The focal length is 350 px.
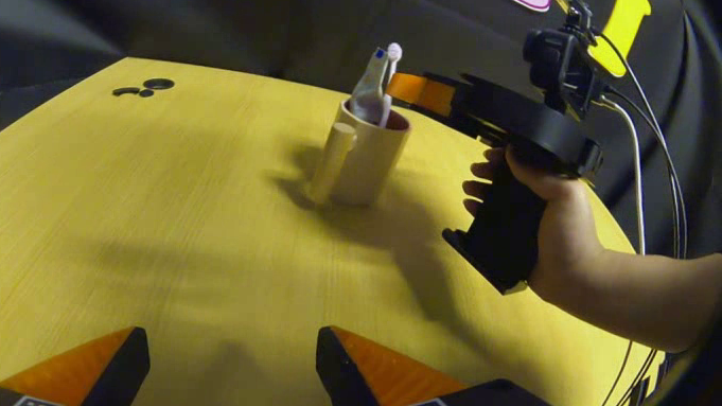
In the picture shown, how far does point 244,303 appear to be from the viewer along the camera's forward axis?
0.708 ft

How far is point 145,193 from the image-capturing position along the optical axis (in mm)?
254

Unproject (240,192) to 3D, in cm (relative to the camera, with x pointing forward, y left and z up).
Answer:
(30.3, 11.3, 1.1)

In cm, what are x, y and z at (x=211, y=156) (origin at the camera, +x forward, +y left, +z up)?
(33.0, 15.6, 5.7)

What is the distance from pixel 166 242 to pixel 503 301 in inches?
12.78

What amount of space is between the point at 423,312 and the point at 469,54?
48.5 cm

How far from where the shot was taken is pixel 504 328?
292mm

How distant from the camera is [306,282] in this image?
0.25 m

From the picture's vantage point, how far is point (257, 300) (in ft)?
0.73

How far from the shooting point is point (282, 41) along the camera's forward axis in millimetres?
502

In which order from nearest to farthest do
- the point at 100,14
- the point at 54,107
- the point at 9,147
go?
1. the point at 9,147
2. the point at 54,107
3. the point at 100,14

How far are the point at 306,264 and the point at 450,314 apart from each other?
0.455ft

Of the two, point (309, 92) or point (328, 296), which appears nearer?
point (328, 296)

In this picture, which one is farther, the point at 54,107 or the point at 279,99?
the point at 279,99

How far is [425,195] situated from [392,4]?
0.34 m

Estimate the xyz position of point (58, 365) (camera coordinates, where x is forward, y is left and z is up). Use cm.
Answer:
(7.0, 9.7, -7.0)

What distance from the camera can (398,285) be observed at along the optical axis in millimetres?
287

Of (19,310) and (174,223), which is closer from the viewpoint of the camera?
(19,310)

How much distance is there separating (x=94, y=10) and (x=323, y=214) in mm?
563

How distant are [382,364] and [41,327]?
0.20 metres

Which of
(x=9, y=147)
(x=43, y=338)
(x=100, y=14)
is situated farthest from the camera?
(x=100, y=14)

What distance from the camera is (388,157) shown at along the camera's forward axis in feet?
1.06

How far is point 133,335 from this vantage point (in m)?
0.11
